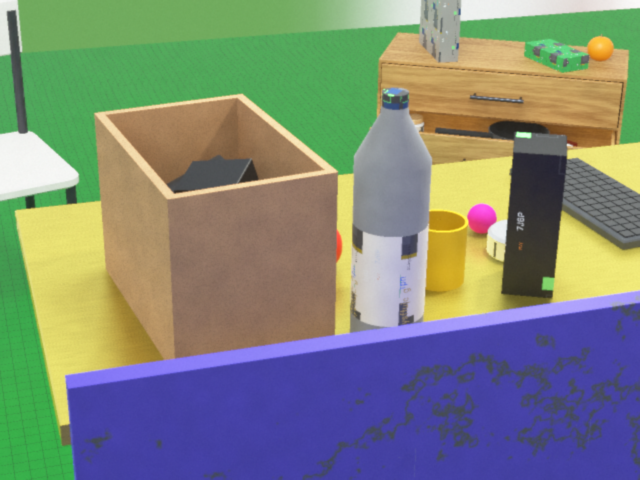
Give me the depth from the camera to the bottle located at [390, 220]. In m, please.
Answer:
1.34
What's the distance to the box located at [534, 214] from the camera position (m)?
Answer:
1.50
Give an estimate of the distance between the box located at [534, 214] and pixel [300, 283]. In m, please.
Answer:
0.32
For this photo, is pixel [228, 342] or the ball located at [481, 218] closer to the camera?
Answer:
pixel [228, 342]
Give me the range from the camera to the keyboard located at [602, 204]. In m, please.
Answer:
1.79
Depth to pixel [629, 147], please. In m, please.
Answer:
2.05
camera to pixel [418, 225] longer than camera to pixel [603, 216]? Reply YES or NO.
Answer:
NO.
